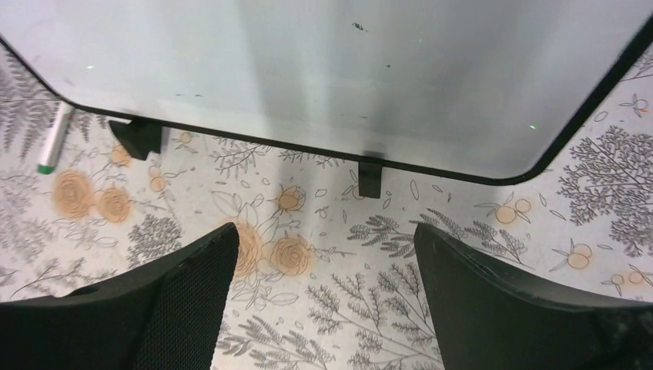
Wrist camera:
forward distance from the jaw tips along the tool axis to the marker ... 0.109 m
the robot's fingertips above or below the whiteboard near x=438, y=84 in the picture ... below
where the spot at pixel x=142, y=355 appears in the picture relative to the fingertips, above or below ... below
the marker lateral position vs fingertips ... 0.214 m to the left
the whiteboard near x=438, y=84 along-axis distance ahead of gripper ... 0.036 m
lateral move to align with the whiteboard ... 0.044 m to the right
